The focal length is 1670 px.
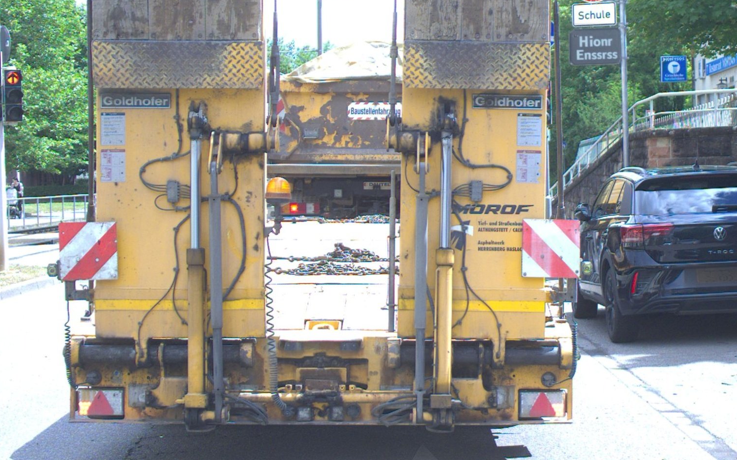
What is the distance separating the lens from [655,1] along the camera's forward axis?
982 inches

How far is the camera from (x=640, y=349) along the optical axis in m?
14.7

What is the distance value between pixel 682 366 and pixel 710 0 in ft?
42.7

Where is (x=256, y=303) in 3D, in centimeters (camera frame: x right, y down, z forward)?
(-55, 36, 824)

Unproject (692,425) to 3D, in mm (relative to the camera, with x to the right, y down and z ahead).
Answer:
(1996, 1197, 10300)

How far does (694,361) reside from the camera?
1363cm

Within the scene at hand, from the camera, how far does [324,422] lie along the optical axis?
8425 mm

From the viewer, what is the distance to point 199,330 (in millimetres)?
8192

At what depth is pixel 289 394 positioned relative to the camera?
28.6 feet

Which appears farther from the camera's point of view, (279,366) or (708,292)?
(708,292)

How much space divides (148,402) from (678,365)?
19.8ft

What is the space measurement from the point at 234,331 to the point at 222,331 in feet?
0.21

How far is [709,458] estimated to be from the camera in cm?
904

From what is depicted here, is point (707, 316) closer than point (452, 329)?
No

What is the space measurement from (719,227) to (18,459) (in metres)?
7.26

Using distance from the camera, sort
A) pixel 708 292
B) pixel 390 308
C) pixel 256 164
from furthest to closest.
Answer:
pixel 708 292 > pixel 390 308 > pixel 256 164

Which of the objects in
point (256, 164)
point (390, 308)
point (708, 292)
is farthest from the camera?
point (708, 292)

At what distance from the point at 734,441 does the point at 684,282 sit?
16.0ft

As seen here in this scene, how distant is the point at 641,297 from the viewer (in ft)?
47.0

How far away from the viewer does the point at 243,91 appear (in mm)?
8151

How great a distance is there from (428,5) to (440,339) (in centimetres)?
163

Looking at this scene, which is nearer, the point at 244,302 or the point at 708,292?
the point at 244,302

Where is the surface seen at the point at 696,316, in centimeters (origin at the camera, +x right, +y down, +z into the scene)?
(284, 75, 1444)
